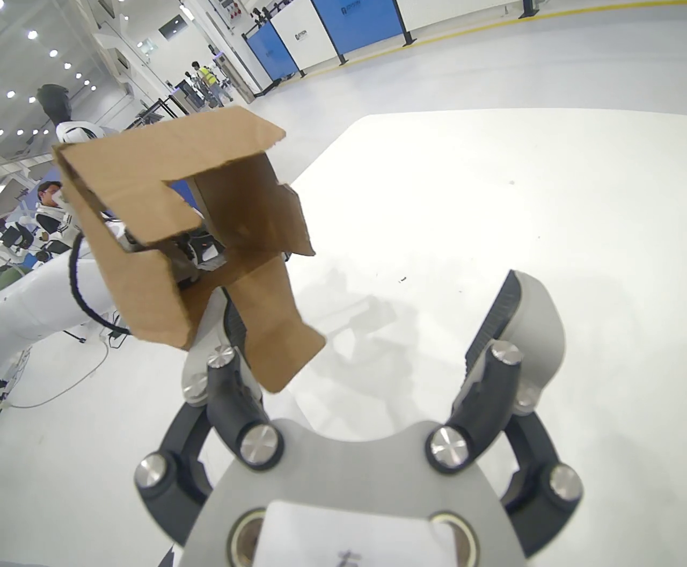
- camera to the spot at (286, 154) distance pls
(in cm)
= 277.9
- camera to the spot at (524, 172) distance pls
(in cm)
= 36.8
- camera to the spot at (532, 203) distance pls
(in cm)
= 33.3
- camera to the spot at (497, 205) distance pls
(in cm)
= 35.6
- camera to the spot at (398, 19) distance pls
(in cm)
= 305.5
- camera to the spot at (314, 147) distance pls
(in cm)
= 252.6
